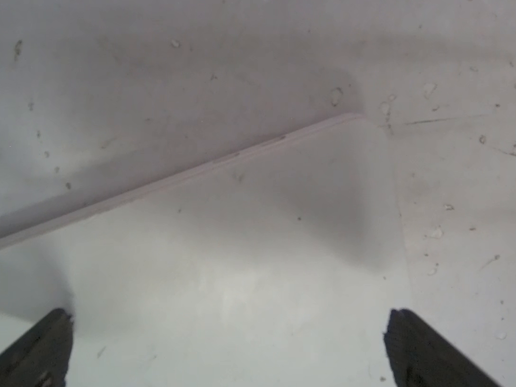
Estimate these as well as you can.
Q: What distance separates the laptop at 231,285 from the camera? Tell me briefly.
A: It's roughly 11.5 centimeters from the lens.
